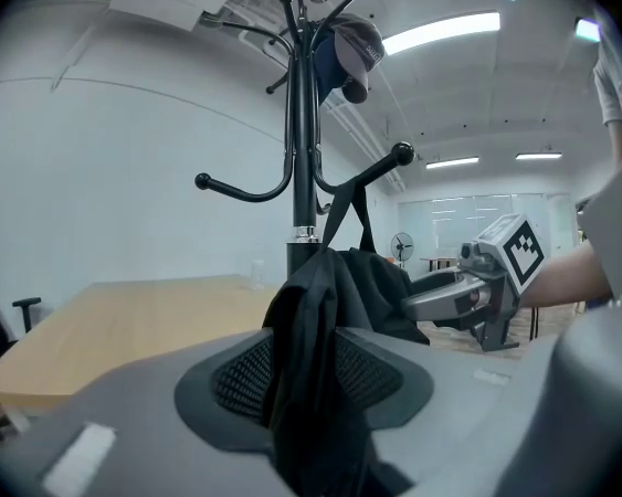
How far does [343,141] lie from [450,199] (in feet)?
12.234

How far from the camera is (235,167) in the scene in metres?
1.249

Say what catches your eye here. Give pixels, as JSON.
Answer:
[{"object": "strap", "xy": [358, 205]}]

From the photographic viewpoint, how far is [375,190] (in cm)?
379.1

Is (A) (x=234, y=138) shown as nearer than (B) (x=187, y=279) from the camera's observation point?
No

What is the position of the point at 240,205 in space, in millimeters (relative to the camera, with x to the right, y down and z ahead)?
(-585, -357, 1292)

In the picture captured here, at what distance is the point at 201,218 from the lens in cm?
104.7

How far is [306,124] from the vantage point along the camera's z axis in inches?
8.32

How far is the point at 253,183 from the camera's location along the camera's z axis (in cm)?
138.9

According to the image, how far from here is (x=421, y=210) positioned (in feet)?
14.578

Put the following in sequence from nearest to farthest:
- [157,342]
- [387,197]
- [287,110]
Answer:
[287,110] < [157,342] < [387,197]

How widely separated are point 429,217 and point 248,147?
5.020m

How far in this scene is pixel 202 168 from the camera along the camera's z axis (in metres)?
1.038

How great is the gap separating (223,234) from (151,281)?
1.975 feet

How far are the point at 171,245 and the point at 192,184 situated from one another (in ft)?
1.500

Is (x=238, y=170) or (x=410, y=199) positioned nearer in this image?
(x=238, y=170)

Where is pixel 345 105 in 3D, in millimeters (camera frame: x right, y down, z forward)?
(447, -1771, 1688)

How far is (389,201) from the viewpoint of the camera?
475.2cm
